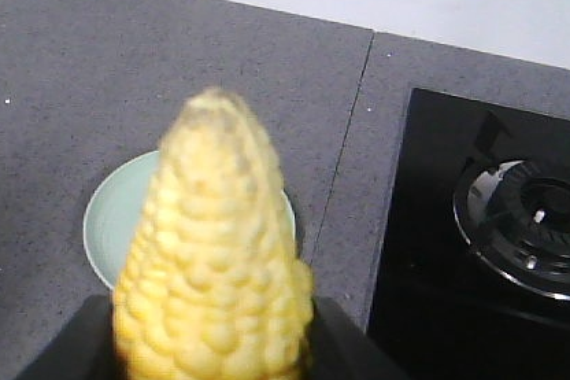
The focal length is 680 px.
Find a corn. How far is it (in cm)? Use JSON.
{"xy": [211, 294], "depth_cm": 9.6}
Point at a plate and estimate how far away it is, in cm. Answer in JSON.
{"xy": [114, 206], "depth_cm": 66.6}
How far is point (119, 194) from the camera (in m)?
0.674
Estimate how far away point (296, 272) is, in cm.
10.4
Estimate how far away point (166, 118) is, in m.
0.764
